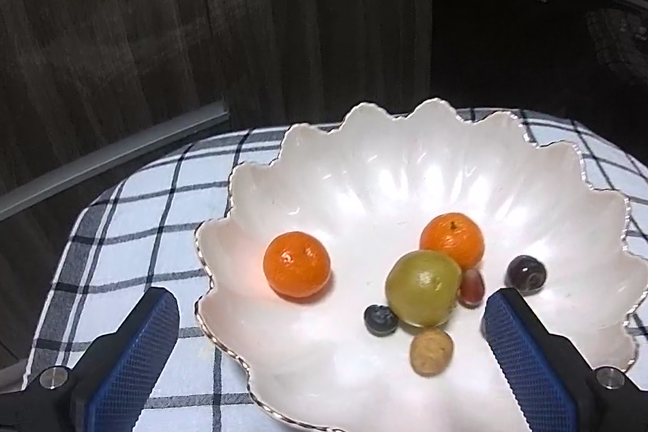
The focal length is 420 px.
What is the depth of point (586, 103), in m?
0.525
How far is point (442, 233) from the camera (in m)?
0.273
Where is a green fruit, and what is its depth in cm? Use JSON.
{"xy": [421, 284], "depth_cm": 23.3}
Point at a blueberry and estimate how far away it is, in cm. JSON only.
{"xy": [379, 318], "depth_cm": 24.9}
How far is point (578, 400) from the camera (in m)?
0.063
